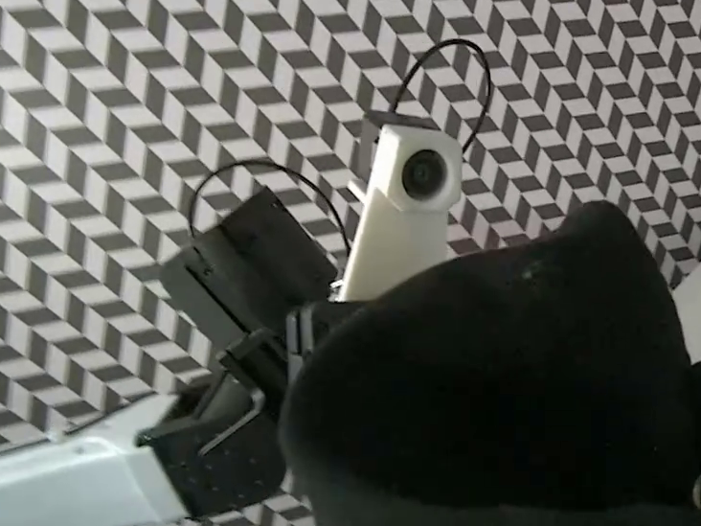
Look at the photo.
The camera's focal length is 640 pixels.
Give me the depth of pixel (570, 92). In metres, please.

Approximately 0.692 metres.

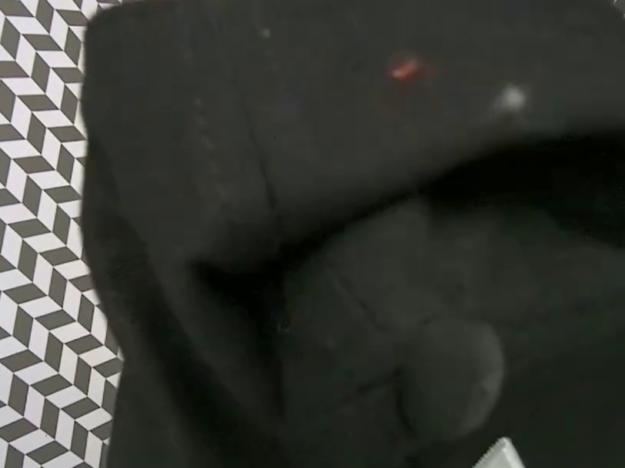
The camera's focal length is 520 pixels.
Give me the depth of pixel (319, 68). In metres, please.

Approximately 0.066 metres.

